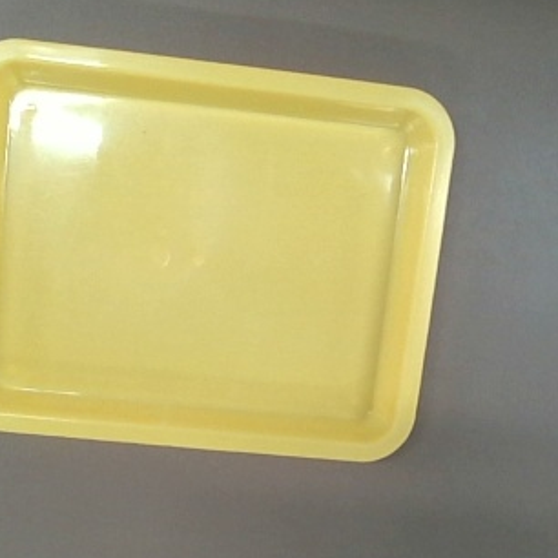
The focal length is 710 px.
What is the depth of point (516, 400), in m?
0.54
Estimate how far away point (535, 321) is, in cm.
53.6
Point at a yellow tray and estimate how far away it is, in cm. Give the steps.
Position in the image: (196, 241)
Opposite edges: (170, 444), (215, 64)
Apparent span = sqrt((215 - 170)**2 + (444 - 64)**2) = 383 px
True span ~ 26.4 cm
Distance = focal length * true span / apparent span = 710 * 26.4 / 383 = 48.9 cm
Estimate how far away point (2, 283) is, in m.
0.51
